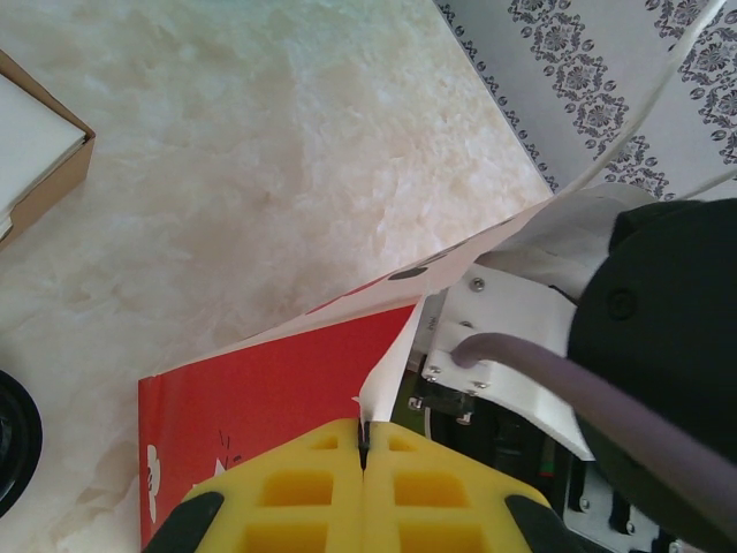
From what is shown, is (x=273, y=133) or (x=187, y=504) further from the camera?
(x=273, y=133)

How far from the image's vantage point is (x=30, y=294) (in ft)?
0.866

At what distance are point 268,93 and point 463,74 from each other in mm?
296

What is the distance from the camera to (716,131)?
0.550m

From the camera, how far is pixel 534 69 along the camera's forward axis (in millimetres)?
629

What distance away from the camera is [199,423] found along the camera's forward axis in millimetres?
190

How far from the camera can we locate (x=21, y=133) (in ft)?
0.779

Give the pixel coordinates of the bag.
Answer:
(265,403)

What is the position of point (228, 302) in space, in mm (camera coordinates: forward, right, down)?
(332, -97, 16)

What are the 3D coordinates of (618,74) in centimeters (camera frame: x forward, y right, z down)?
(57.4, 33.1, -26.4)

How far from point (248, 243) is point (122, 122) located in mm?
121

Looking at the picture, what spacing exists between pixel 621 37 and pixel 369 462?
2.166 ft

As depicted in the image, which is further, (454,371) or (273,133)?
(273,133)

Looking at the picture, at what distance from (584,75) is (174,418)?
0.640m

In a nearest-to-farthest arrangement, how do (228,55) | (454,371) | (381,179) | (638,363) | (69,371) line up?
(638,363) < (454,371) < (69,371) < (228,55) < (381,179)

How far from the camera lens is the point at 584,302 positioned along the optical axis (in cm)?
9.7

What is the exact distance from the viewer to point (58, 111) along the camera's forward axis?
248 millimetres

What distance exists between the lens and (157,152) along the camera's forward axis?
326 millimetres
